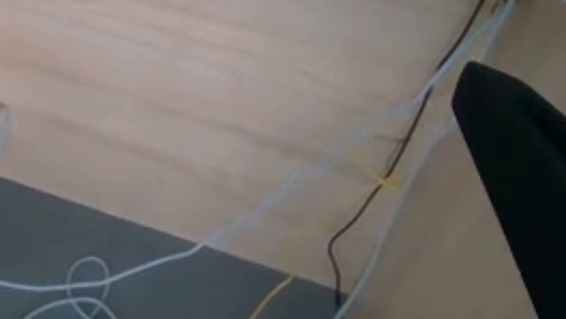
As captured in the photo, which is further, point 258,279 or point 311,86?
point 258,279

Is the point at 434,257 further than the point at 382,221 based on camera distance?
No

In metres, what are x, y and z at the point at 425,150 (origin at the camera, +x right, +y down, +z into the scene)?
(0.198, -0.014, 1.090)

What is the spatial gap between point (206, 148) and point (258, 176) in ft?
0.322

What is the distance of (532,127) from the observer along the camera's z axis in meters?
0.121

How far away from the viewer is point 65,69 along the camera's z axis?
109.0cm

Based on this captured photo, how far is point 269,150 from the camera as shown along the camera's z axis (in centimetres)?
116.2

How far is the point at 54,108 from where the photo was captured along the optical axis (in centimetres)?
115.3

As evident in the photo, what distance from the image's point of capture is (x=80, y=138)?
1197 mm

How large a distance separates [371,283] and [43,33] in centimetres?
64.3

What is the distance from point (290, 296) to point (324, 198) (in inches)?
8.29

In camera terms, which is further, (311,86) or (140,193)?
(140,193)

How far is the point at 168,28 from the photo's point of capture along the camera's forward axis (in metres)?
1.021

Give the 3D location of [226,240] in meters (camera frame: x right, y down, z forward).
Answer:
(-0.110, 0.151, 1.331)

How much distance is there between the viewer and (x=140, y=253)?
1.292 meters

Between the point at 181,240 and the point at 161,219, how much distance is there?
0.054 m

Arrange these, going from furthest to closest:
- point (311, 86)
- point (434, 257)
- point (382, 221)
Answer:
point (382, 221) → point (311, 86) → point (434, 257)

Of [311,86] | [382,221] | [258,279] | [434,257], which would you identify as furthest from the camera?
[258,279]

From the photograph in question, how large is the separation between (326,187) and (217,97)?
23.9cm

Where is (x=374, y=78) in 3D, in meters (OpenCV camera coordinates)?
(0.122, -0.115, 1.040)

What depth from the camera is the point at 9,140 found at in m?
1.221

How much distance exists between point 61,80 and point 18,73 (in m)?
0.075

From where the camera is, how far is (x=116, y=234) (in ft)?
4.280
